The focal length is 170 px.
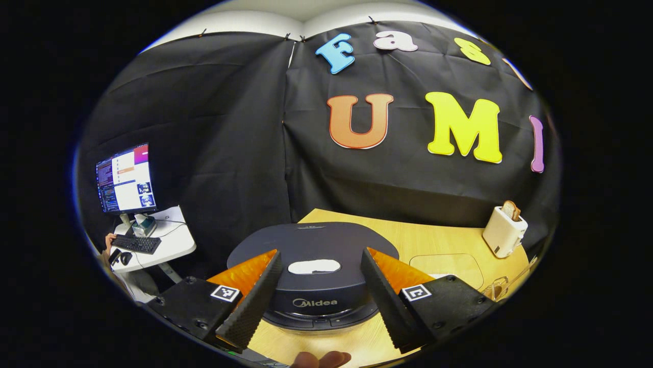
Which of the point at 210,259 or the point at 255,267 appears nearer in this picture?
the point at 255,267

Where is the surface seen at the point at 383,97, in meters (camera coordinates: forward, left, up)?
(0.542, -0.239, 0.407)

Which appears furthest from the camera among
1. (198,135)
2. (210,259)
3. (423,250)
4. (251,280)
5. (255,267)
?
(210,259)

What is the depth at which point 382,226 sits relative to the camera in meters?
0.605

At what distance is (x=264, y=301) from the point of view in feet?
0.258

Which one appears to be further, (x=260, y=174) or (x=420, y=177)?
(x=260, y=174)

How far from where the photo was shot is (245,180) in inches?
30.23

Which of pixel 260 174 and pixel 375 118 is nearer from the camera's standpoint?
pixel 375 118

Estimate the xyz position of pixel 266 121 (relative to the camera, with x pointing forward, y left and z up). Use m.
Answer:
(0.753, 0.306, 0.384)

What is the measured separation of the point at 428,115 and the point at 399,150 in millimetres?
200

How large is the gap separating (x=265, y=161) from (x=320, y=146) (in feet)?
1.012

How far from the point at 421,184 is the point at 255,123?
82.7cm

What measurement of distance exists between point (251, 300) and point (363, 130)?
685 mm

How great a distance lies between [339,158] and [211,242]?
0.879 metres

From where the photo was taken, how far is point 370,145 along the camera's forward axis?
0.619 meters

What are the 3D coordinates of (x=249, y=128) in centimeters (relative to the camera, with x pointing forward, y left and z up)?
(71.4, 38.4, 32.9)

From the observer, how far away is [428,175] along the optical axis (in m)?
0.516

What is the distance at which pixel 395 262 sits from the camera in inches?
4.32

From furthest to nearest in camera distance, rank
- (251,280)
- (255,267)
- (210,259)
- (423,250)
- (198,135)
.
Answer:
(210,259)
(198,135)
(423,250)
(255,267)
(251,280)

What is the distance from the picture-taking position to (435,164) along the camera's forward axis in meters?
0.493

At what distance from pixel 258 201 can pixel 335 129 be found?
58.1 cm

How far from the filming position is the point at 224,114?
61.9 centimetres

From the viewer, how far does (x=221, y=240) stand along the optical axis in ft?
2.467
